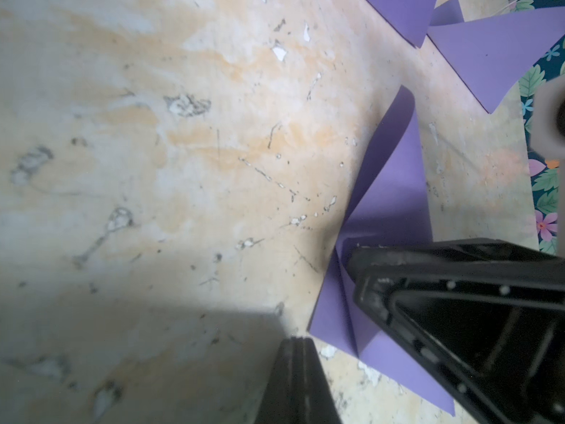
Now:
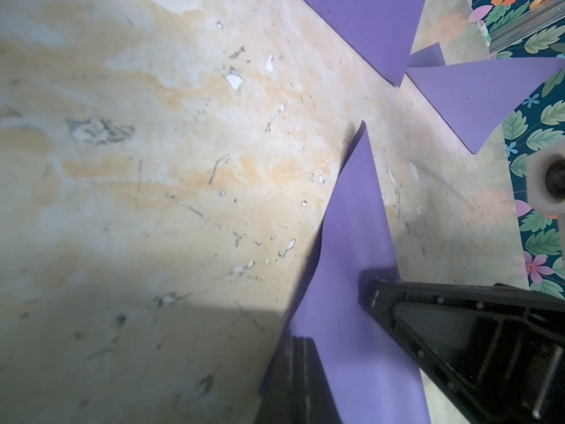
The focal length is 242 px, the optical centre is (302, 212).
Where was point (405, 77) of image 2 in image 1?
[426, 38]
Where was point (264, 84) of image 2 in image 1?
[303, 55]
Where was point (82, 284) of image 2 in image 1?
[190, 229]
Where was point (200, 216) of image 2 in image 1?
[264, 176]
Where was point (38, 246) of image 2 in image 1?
[159, 200]
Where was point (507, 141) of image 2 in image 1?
[523, 98]
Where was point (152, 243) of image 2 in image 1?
[233, 198]
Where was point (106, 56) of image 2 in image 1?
[183, 38]
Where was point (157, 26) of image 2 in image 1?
[216, 5]
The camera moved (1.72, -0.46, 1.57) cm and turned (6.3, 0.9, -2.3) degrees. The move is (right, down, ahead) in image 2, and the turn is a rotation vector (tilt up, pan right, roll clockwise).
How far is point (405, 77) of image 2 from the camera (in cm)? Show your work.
In image 1: (426, 38)
Lens distortion: small, but non-square pixels can throw off triangulation
Estimated depth ≈ 18.4 cm
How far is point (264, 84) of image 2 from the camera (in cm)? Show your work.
In image 1: (303, 55)
Lens distortion: small, but non-square pixels can throw off triangulation
Estimated depth ≈ 10.0 cm
